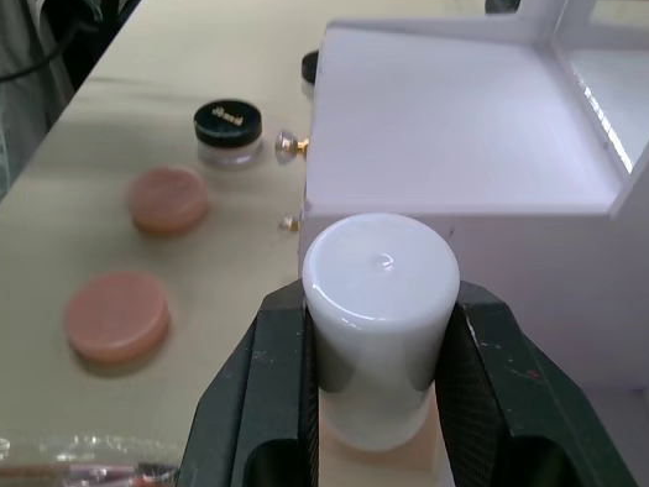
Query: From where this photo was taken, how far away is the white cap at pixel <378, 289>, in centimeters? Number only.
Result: 7.8
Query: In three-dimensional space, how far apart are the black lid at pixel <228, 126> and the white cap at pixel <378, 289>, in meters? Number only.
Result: 0.318
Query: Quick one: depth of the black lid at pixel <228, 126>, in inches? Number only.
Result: 14.6
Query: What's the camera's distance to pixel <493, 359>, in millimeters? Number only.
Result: 67
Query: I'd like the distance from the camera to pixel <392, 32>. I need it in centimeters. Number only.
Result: 27.4
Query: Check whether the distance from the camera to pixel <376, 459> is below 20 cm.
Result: Yep
